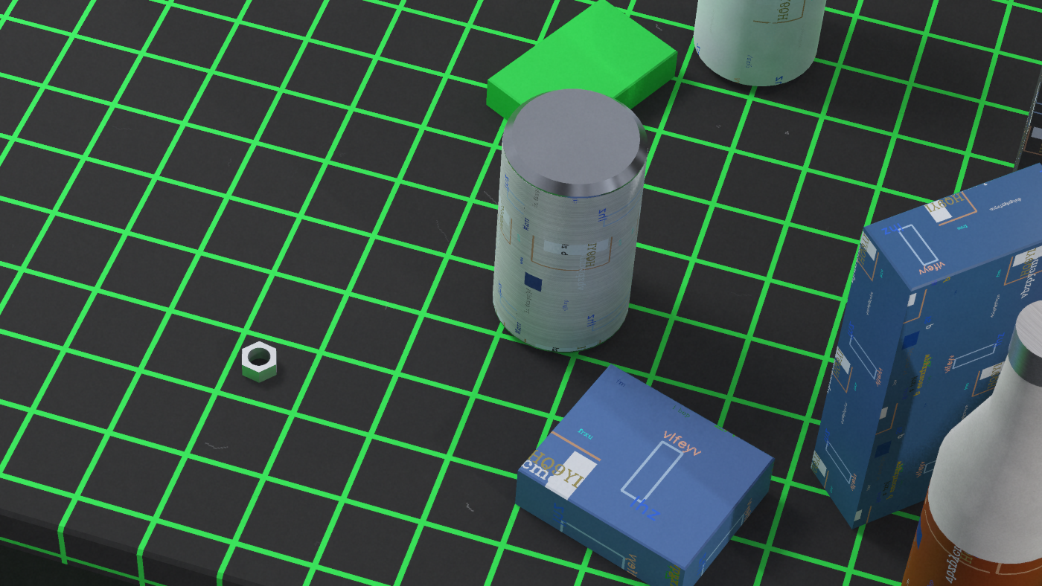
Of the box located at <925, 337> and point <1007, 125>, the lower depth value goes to the box located at <925, 337>.
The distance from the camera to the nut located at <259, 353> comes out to 1.33m.
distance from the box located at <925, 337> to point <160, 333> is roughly 0.38m
